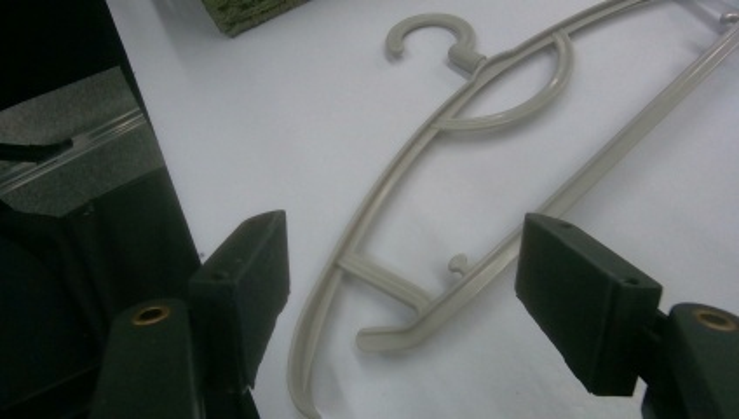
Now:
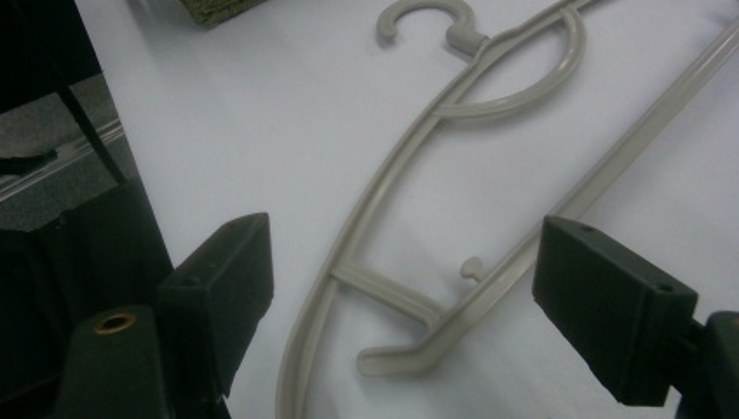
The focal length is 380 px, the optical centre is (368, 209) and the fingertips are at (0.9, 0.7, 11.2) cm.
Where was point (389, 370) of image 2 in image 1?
[383, 347]
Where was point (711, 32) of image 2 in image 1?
[687, 59]
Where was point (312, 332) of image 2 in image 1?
[319, 313]
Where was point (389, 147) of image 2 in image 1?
[392, 154]
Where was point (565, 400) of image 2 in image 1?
[533, 378]
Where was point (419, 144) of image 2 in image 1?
[419, 153]
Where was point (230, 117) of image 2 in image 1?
[250, 120]
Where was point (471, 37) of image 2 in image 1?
[470, 56]
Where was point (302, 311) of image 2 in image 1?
[311, 294]
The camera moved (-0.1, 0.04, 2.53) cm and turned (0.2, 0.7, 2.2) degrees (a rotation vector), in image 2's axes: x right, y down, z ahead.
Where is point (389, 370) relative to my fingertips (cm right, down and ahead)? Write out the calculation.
In image 1: (383, 347)
Lens distortion: small
Without the rotation = (383, 347) rotated by (-0.2, -0.7, -2.2) degrees = (384, 348)
Disparity in y = 348 - 370 = -22 px
Pixels from centre = 348 - 209 = 139 px
Depth = (focal length * move down - pixels from centre * move ahead) / disparity = (380 * 0.04 - 139 * 2.53) / (-22) = (15.2 - 351.67) / (-22) = -336.47 / (-22) = 15.3 cm
Right of the camera = (x - centre x) * depth / focal length = (389 - 368) * 15.3 / 380 = 0.8 cm
Down from the camera = (y - centre y) * depth / focal length = (370 - 209) * 15.3 / 380 = 6.5 cm
From the fingertips = (right, down, depth) - fingertips = (0.8, 6.5, 15.3) - (0.9, 0.7, 11.2) = (-0.1, 5.8, 4.1) cm
Between the fingers? no
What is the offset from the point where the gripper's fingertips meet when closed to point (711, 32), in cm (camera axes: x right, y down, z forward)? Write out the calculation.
In image 1: (687, 59)
Lens distortion: small
Without the rotation = (687, 59) rotated by (-0.2, -0.7, -2.2) degrees = (673, 50)
Disparity in x = 673 - 711 = -38 px
Pixels from centre = 673 - 368 = 305 px
Depth = (focal length * move right - pixels from centre * move ahead) / disparity = (380 * (-0.1) - 305 * 2.53) / (-38) = (-38 - 771.65) / (-38) = -809.65 / (-38) = 21.3 cm
Right of the camera = (x - centre x) * depth / focal length = (711 - 368) * 21.3 / 380 = 19.2 cm
Down from the camera = (y - centre y) * depth / focal length = (32 - 209) * 21.3 / 380 = -9.9 cm
From the fingertips = (right, down, depth) - fingertips = (19.2, -9.9, 21.3) - (0.9, 0.7, 11.2) = (18.3, -10.6, 10.1) cm
Between the fingers? no
